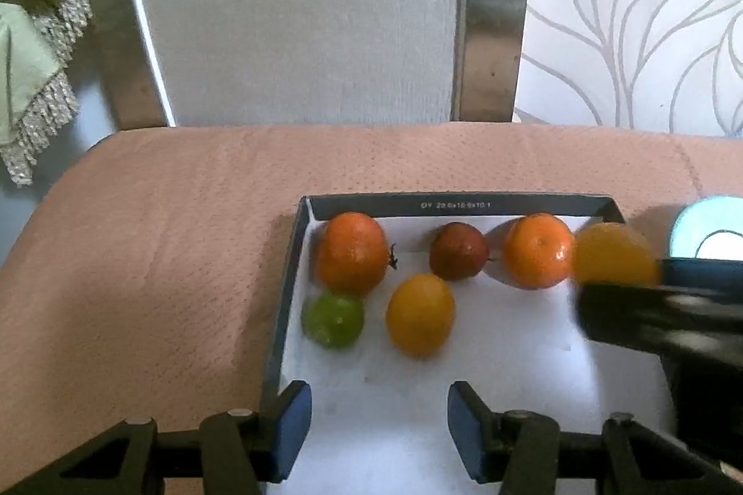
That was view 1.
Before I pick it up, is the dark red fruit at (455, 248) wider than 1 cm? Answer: Yep
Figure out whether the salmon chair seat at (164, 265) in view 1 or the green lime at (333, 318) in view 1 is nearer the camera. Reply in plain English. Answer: Of the salmon chair seat at (164, 265) in view 1 and the green lime at (333, 318) in view 1, the one nearer the lens is the green lime.
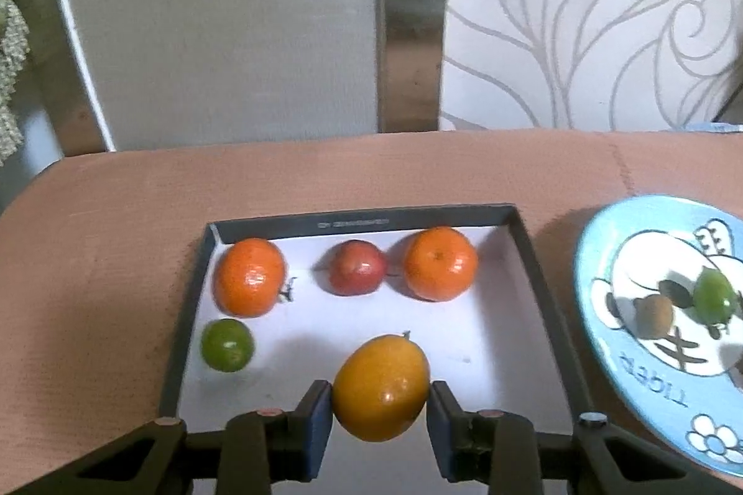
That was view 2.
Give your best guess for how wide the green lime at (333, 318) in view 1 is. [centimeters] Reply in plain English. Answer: For the green lime at (333, 318) in view 1, the width is 2.9 cm.
